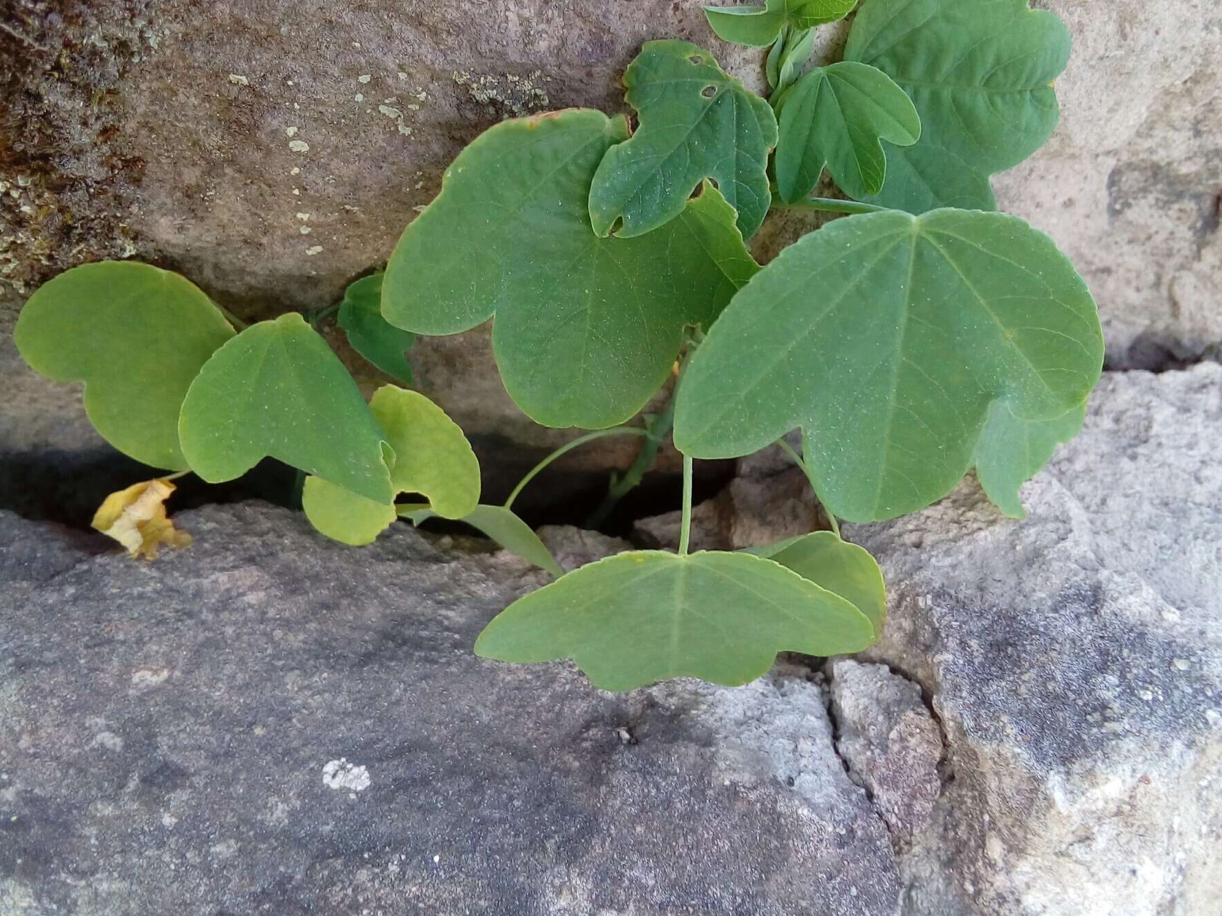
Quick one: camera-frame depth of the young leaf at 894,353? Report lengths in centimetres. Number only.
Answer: 19.4
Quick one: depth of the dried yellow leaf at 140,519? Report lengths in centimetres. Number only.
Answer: 22.6
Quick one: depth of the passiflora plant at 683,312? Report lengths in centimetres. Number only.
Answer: 20.2
